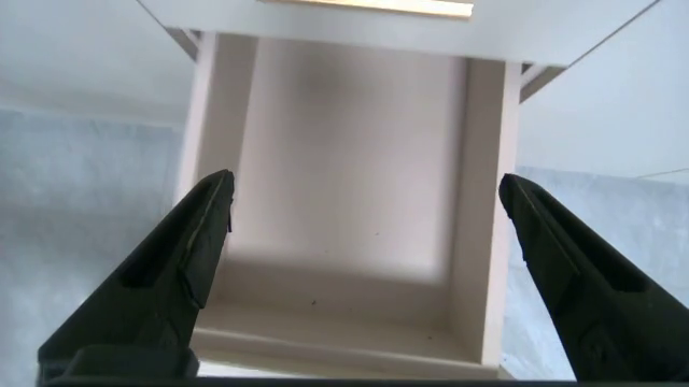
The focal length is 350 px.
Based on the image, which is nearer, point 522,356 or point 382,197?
point 382,197

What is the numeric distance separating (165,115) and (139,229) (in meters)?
0.38

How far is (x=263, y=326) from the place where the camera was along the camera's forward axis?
422 millimetres

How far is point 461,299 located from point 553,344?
0.61 metres

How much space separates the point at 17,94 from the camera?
0.62 meters

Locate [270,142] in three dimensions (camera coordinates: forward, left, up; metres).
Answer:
(0.518, 0.106, 0.074)

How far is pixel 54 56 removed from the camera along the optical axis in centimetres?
45.0

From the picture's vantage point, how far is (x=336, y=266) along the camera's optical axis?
0.51 metres

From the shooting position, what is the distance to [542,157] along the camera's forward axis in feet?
2.50

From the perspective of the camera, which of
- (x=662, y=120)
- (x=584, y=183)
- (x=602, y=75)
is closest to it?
(x=602, y=75)

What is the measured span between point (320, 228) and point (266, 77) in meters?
0.23

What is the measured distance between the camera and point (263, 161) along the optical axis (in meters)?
0.52

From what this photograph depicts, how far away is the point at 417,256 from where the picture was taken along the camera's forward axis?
507mm

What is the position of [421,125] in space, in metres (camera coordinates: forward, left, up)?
(0.516, -0.115, 0.099)

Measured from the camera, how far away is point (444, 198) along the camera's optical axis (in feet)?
1.67

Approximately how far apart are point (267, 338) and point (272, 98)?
0.33 metres

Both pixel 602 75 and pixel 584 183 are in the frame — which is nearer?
pixel 602 75

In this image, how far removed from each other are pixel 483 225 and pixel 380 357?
0.18 m

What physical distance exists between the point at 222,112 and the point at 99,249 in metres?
0.73

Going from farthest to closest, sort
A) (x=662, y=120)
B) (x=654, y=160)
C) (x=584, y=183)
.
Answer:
(x=584, y=183)
(x=654, y=160)
(x=662, y=120)

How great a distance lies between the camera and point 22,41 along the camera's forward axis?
415 mm

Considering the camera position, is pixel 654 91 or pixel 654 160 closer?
pixel 654 91

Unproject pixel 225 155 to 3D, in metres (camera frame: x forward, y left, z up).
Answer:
(0.457, 0.152, 0.049)
